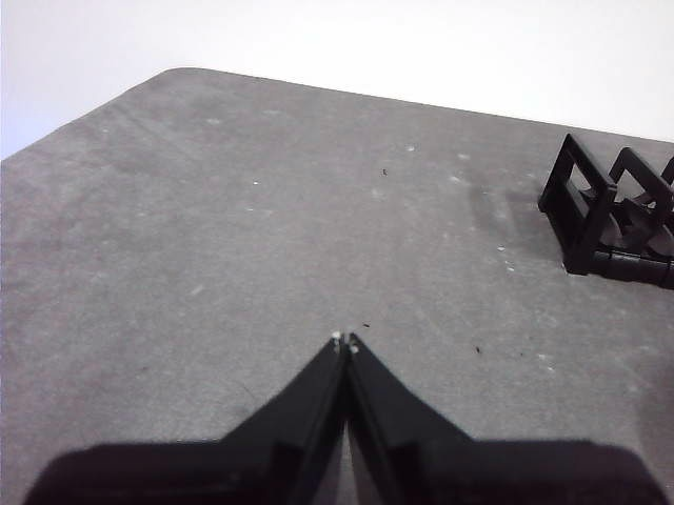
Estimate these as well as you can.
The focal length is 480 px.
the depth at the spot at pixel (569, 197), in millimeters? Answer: The camera is 427mm from the spot at pixel (569, 197).
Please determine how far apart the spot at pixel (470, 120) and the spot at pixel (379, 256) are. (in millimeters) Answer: approx 394mm
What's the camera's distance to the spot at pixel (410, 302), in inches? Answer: Close to 13.1in.
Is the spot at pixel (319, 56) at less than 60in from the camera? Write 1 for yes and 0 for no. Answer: 1
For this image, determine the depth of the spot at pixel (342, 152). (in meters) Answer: 0.538m, roughly.
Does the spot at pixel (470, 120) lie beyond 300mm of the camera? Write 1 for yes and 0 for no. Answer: 1
